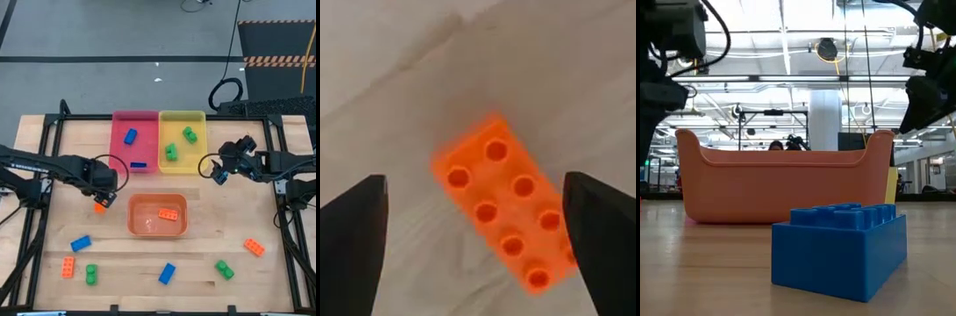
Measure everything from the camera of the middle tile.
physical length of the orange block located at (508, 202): 0.064 metres.
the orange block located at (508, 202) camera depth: 0.150 metres.
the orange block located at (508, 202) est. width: 0.031 metres.
